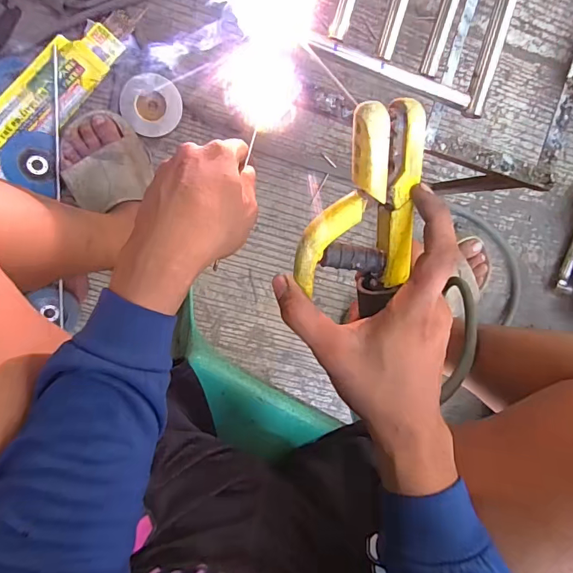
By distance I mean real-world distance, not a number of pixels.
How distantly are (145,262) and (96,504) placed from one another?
5.73 inches

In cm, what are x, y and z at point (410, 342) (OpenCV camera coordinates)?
(8.0, 3.3, 28.0)

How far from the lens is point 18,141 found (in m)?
0.628

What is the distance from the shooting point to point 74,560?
267mm

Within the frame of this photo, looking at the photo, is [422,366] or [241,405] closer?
[422,366]

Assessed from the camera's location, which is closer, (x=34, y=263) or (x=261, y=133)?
(x=34, y=263)

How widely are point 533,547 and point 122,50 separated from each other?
2.483ft

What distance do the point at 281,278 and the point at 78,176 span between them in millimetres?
465

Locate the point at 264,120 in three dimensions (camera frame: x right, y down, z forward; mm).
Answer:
(-37, -292, 696)

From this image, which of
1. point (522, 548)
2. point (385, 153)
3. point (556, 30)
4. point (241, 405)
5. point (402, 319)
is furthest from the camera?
point (556, 30)

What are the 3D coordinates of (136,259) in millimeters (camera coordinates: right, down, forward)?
(-92, -19, 263)

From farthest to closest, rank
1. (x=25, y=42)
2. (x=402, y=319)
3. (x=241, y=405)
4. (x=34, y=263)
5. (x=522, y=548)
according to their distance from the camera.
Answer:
1. (x=25, y=42)
2. (x=241, y=405)
3. (x=34, y=263)
4. (x=522, y=548)
5. (x=402, y=319)

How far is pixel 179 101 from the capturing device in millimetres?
651

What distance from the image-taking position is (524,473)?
34.1 cm

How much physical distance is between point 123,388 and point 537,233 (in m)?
0.809

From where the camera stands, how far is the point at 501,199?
2.552 ft

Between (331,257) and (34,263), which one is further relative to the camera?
(34,263)

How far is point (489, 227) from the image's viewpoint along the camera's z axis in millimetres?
784

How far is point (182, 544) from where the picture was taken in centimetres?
34.8

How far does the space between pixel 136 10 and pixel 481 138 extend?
0.635m

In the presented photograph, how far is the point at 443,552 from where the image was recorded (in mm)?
293

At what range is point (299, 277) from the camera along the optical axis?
295mm

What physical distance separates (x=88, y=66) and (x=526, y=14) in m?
0.764
